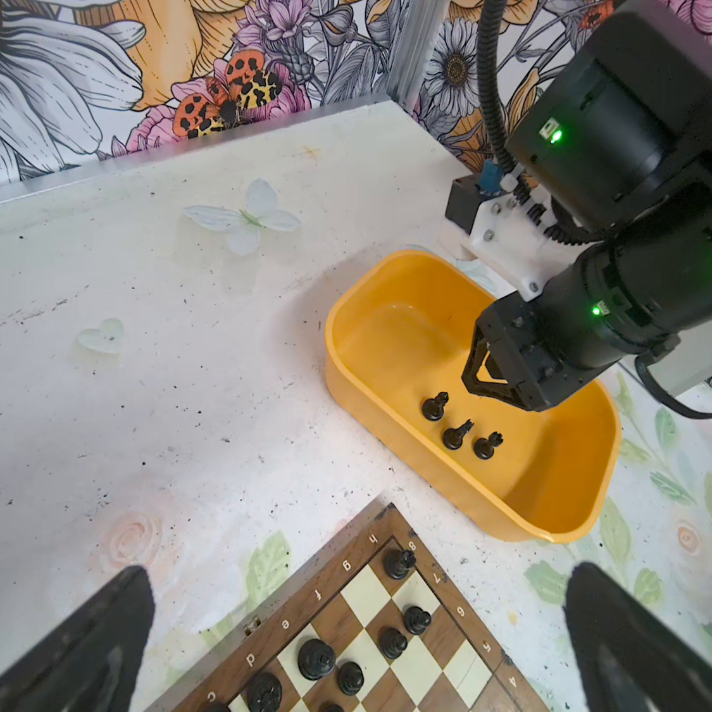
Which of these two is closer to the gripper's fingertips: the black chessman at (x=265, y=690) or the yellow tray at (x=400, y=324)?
The black chessman.

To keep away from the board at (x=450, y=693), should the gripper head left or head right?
Left.

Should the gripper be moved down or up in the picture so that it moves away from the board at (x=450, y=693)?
Up.

